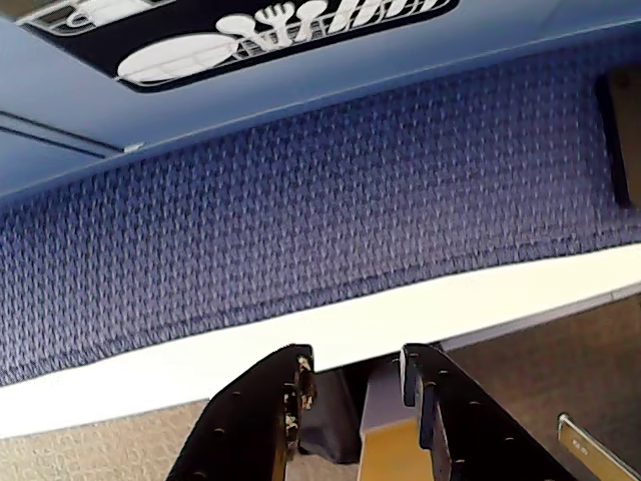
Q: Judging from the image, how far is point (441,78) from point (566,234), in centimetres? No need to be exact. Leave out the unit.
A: 7
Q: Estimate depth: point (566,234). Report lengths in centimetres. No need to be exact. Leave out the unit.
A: 23
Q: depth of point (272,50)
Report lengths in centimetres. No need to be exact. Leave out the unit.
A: 17
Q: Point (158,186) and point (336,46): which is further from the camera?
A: point (158,186)
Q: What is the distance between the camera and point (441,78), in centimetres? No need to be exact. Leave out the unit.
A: 22
